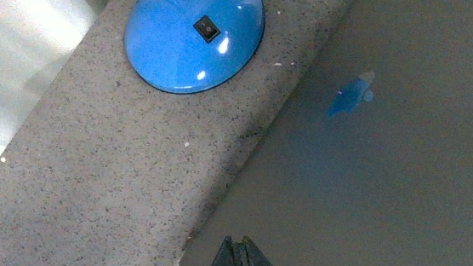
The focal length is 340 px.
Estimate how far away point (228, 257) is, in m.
0.085
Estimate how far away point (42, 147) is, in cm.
35.3
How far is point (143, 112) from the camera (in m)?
0.330
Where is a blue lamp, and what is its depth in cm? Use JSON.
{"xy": [195, 27], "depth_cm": 29.9}
